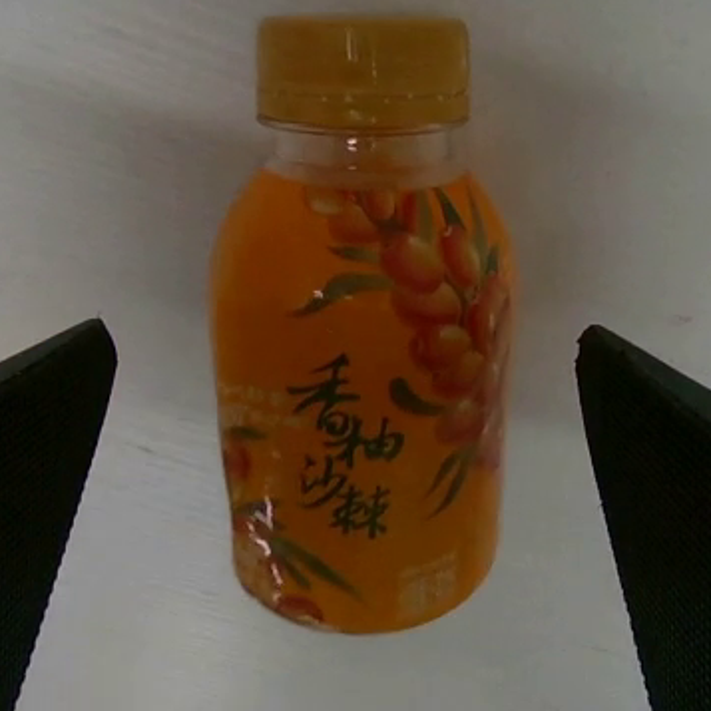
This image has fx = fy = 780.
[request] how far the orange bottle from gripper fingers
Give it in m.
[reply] 0.017 m
